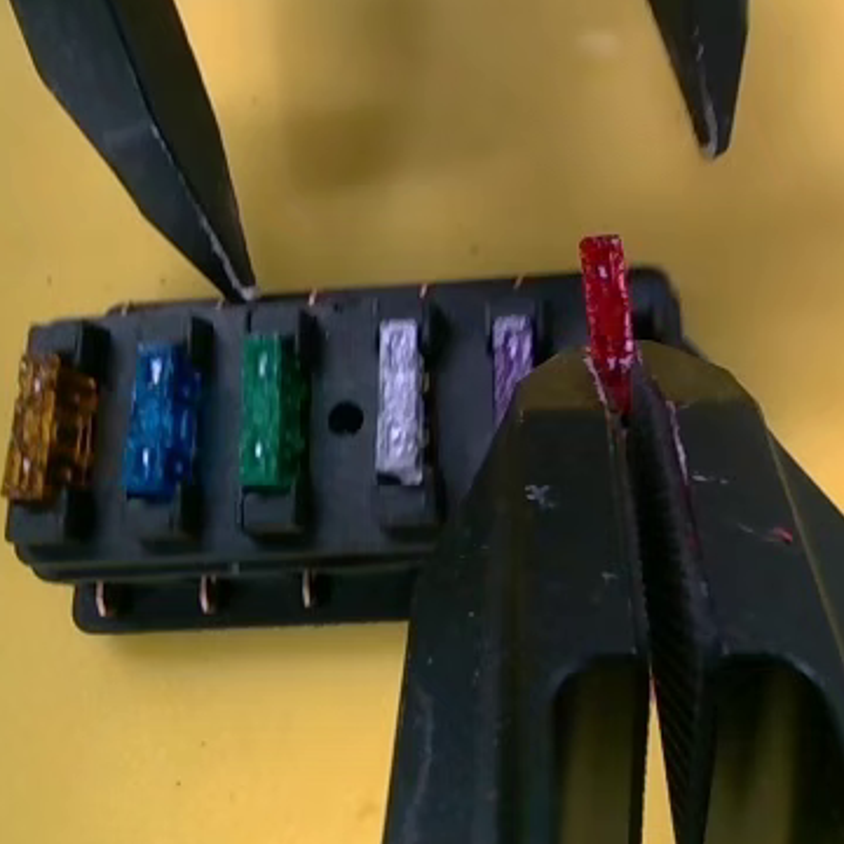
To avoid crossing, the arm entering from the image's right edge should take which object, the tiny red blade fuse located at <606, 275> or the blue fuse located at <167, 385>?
The tiny red blade fuse.
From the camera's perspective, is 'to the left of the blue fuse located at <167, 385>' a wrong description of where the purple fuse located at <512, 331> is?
Yes.
